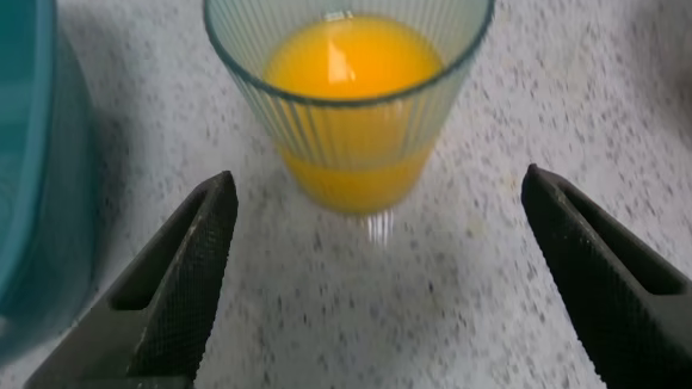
Q1. Figure out whether the cup at 348,115 or the spot at pixel 689,190 is nearer the camera.
A1. The cup at 348,115.

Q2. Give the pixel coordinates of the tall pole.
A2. Tall pole not found.

Q3. Find the distance between the spot at pixel 286,290 and the spot at pixel 567,93. Give it in centimeters.
A3. 18.9 cm.

